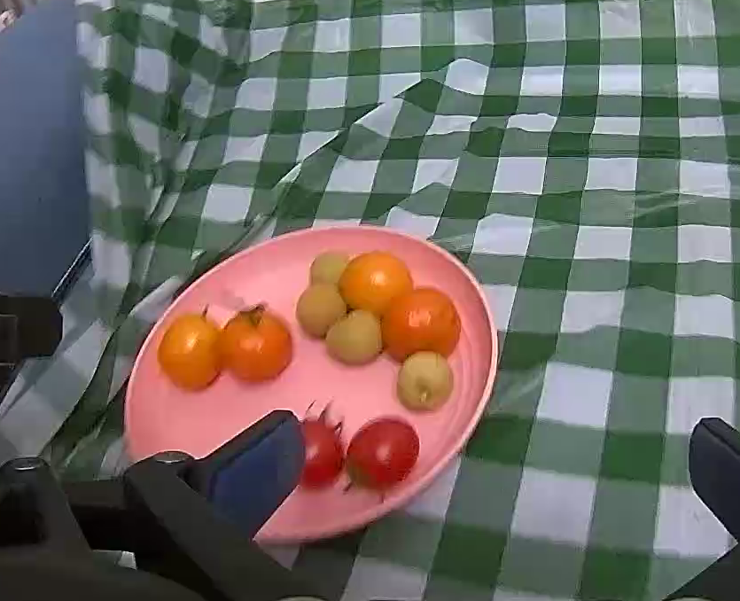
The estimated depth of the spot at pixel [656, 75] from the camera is 0.447 metres.
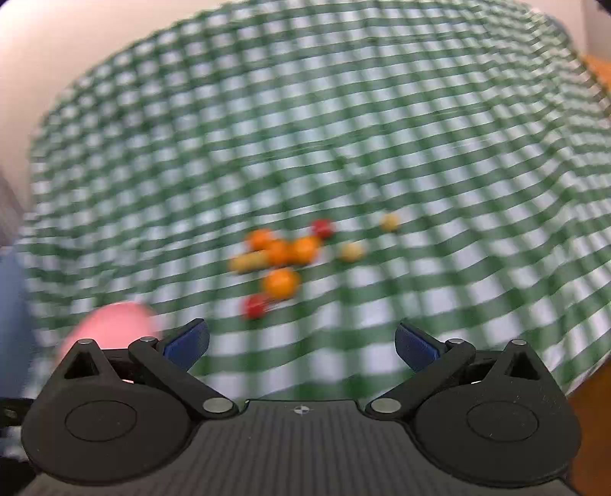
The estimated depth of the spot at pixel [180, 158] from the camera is 0.555 metres.
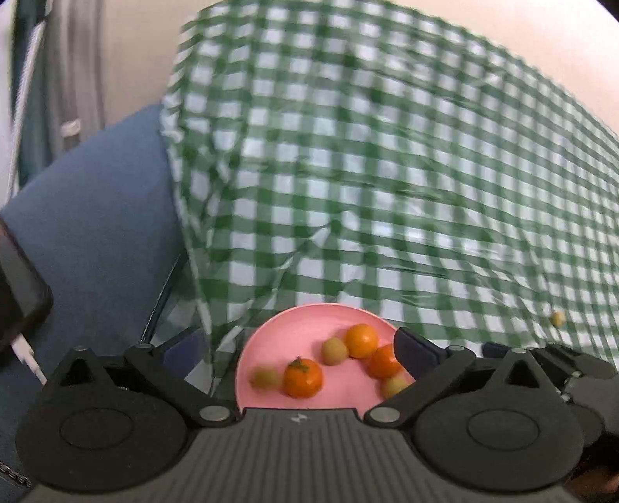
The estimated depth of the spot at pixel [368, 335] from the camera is 0.296 metres.
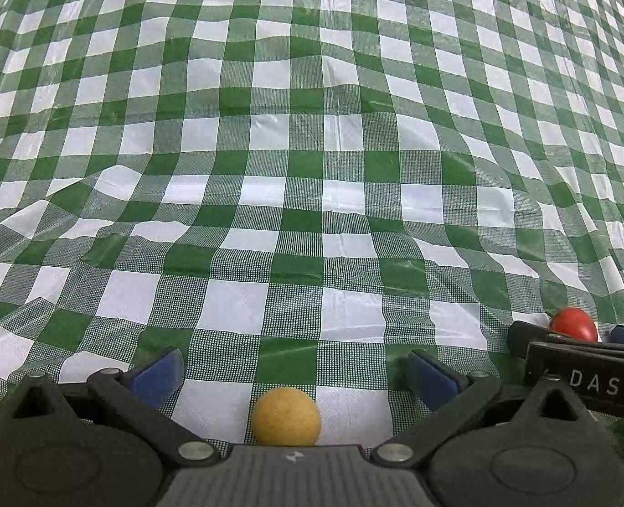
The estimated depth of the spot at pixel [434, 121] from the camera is 0.263 metres.
